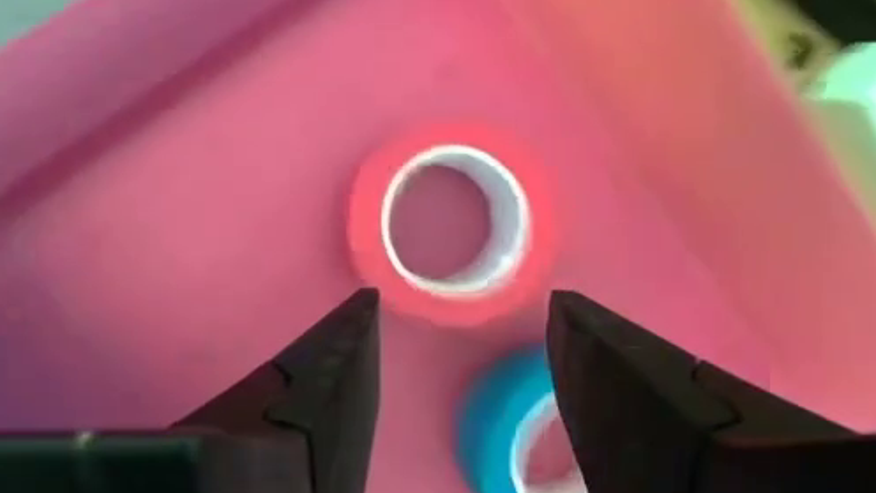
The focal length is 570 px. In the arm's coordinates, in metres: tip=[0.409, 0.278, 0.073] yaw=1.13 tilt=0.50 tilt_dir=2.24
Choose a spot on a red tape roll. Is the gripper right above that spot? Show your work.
Red tape roll: pixel (444, 230)
Spot straight below the gripper: (404, 294)
Error right in the picture ~ 0.018 m
Error up in the picture ~ 0.018 m
Picture right, in the arm's axes = (cos(yaw), sin(yaw)) = (cos(1.13), sin(1.13)) = (0.427, 0.904)
Picture up, in the arm's axes = (-sin(yaw), cos(yaw)) = (-0.904, 0.427)
Move = error right * picture right + error up * picture up = 0.018 * (0.427, 0.904) + 0.018 * (-0.904, 0.427) = (-0.009, 0.024) m
Goal = tip + move = (0.409, 0.278) + (-0.009, 0.024) = (0.400, 0.302) m
Length of the move = sqrt((-0.009)**2 + 0.024**2) = 0.026 m
Lined up (within 0.02 m)? 0.026 >= 0.02, so no
